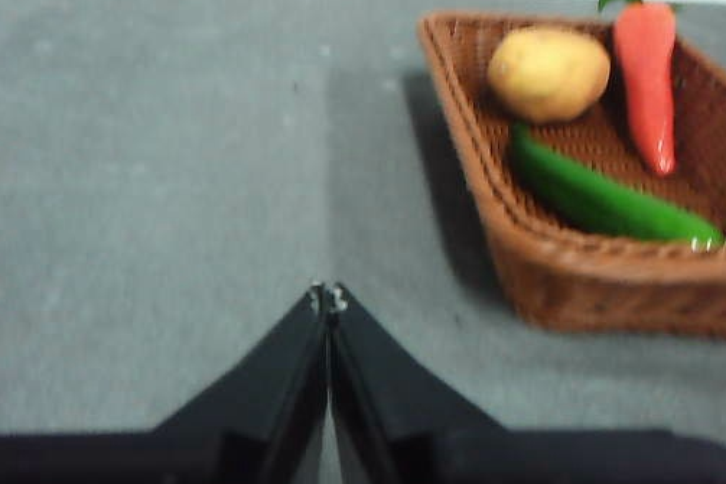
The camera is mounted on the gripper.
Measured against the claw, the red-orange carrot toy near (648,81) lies right.
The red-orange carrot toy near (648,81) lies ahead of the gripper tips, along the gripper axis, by 0.312 m.
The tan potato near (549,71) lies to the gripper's right.
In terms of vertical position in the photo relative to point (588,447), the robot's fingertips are further up.
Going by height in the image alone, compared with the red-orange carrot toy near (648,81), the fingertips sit lower.
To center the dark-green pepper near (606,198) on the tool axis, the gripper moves 0.141 m to the right and 0.057 m down.
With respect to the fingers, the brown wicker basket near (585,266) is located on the right.
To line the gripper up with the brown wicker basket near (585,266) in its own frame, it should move 0.097 m to the right and 0.048 m down.
